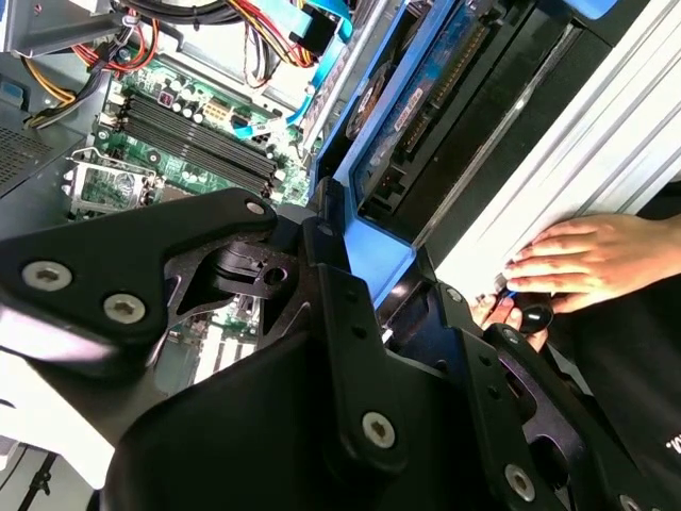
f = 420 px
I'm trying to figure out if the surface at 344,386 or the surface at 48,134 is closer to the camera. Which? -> surface at 344,386
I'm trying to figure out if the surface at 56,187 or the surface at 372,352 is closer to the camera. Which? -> surface at 372,352
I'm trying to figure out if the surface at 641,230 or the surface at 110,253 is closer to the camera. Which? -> surface at 110,253
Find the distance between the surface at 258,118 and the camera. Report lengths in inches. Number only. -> 14.2
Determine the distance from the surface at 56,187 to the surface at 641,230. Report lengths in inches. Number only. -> 22.1
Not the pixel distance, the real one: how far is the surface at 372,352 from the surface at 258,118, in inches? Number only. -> 12.6
